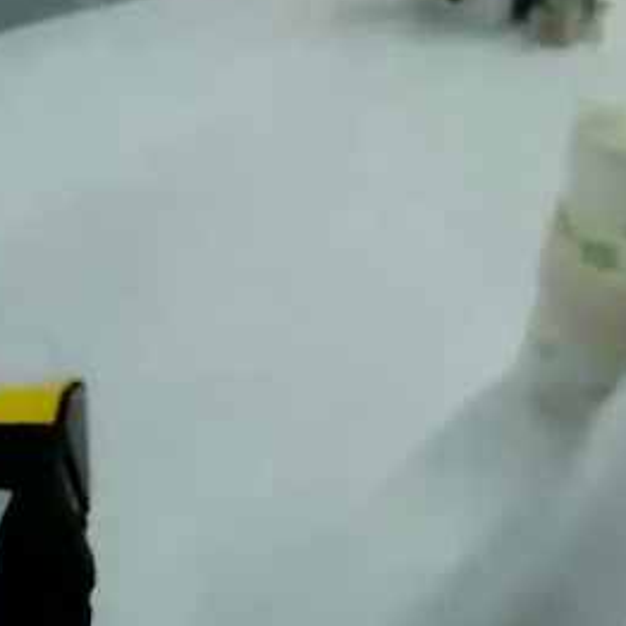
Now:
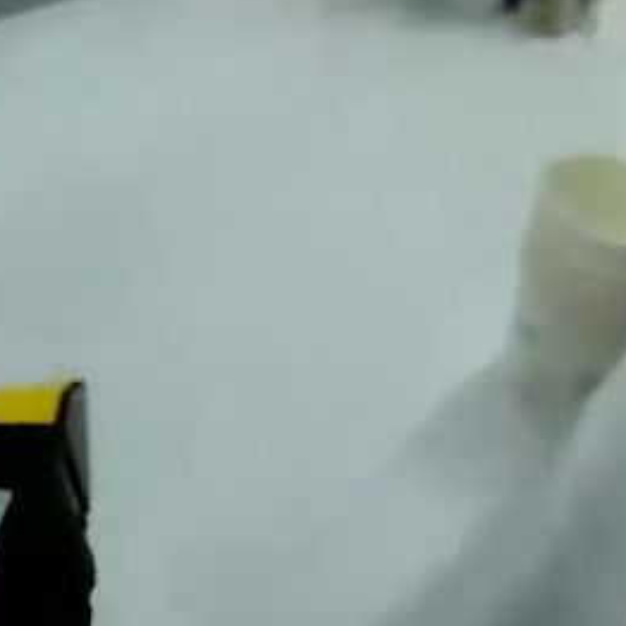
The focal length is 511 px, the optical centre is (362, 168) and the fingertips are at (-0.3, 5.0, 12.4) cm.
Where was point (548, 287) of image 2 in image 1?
[564, 299]
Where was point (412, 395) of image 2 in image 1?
[425, 406]
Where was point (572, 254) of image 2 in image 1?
[589, 258]
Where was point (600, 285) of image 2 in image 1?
[610, 299]
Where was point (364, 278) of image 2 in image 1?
[377, 291]
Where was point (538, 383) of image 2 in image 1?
[552, 394]
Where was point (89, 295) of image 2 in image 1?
[98, 303]
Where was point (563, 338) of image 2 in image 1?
[578, 351]
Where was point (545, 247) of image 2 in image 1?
[563, 259]
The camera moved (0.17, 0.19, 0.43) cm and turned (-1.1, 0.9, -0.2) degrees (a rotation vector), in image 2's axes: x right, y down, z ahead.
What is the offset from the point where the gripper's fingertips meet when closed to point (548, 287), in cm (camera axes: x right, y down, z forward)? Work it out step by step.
Same point in image 1: (564, 299)
Lens distortion: too large to triangulate
Depth: about 19.1 cm
Right of the camera: about 7.5 cm
Down from the camera: about 4.8 cm
From the fingertips = (right, down, depth) - fingertips = (7.5, 4.8, 19.1) - (-0.3, 5.0, 12.4) = (7.8, -0.2, 6.7) cm
Is that point where the fingertips would close? no
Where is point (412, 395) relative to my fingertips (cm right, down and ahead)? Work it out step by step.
Same point in image 1: (425, 406)
Lens distortion: too large to triangulate
Depth: about 23.9 cm
Right of the camera: about 2.5 cm
Down from the camera: about 11.5 cm
From the fingertips = (right, down, depth) - fingertips = (2.5, 11.5, 23.9) - (-0.3, 5.0, 12.4) = (2.8, 6.5, 11.5) cm
Is that point where the fingertips would close? no
